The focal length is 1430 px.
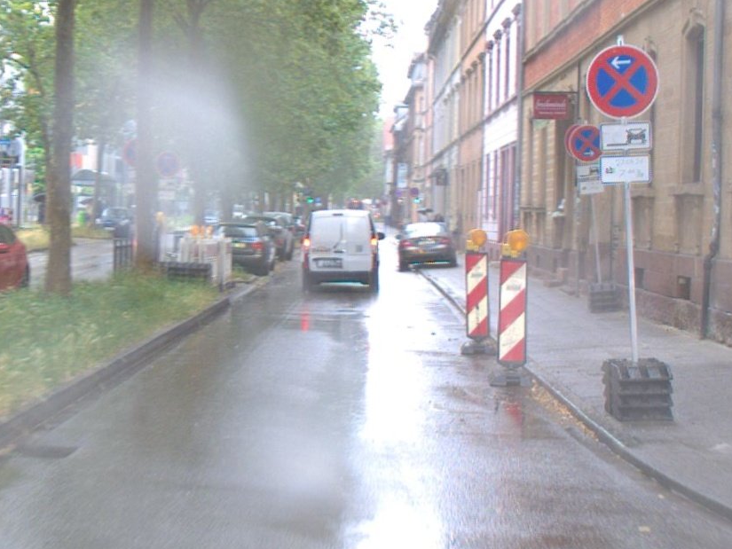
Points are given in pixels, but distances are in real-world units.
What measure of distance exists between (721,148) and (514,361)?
4.27 meters

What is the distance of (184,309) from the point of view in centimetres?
2156

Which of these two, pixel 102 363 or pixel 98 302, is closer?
pixel 102 363

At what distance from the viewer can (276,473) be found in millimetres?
9000

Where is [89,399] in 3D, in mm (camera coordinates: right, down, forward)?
(-2488, 1079, 12784)

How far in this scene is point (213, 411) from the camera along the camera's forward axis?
1183cm

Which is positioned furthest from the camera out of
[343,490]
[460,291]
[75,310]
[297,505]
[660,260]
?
[660,260]

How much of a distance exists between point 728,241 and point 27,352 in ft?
30.6

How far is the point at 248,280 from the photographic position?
3521cm

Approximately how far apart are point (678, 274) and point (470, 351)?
3419 mm

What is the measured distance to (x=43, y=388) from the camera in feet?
38.6

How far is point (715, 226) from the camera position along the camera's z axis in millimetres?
18477

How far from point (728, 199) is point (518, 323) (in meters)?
4.08

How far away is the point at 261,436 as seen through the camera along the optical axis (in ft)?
34.5

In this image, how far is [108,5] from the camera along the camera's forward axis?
37550 millimetres

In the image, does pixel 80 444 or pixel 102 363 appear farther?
pixel 102 363

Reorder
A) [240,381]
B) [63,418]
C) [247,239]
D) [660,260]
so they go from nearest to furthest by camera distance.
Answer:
[63,418], [240,381], [660,260], [247,239]

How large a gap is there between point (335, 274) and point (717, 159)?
1470cm

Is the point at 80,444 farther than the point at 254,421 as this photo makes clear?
No

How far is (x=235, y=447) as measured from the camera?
32.7ft

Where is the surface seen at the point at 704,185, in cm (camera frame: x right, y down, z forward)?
(428, -109, 1892)

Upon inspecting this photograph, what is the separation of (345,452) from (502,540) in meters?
5.38

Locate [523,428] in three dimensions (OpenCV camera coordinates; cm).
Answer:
(162, 152, 1528)
